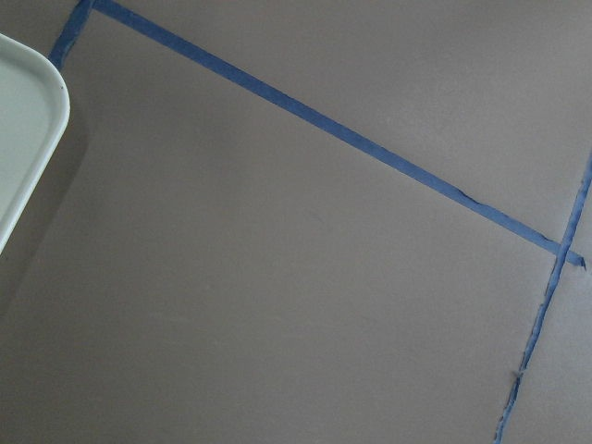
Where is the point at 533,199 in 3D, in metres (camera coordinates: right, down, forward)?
(0.195, -0.021, 0.354)

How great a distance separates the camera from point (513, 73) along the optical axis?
0.350 m

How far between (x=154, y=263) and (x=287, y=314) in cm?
9.4

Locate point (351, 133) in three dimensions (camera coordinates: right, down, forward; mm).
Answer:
(39, -66, 311)

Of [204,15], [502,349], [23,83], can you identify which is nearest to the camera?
[23,83]

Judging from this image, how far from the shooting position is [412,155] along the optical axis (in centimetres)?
32.4

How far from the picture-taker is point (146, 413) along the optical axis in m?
0.271

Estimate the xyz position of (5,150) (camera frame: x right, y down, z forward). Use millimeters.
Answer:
(-168, -43, 247)

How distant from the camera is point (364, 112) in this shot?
1.030 feet

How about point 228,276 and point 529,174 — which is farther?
point 529,174

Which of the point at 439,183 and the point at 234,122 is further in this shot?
the point at 439,183

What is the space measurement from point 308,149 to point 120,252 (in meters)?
0.141

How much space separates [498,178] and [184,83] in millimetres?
249

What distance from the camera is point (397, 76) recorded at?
0.321 metres

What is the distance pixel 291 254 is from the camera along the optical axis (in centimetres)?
29.8

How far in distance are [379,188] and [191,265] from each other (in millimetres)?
144

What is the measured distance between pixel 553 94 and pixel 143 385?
38.7cm

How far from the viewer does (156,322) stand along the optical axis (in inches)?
10.77

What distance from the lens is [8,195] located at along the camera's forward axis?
24.6 centimetres

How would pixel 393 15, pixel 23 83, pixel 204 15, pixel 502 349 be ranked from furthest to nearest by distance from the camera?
pixel 502 349 → pixel 393 15 → pixel 204 15 → pixel 23 83

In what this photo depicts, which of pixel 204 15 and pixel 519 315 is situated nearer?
pixel 204 15

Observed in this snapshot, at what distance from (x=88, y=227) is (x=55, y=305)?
50 millimetres

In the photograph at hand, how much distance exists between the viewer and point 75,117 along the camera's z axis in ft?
0.859
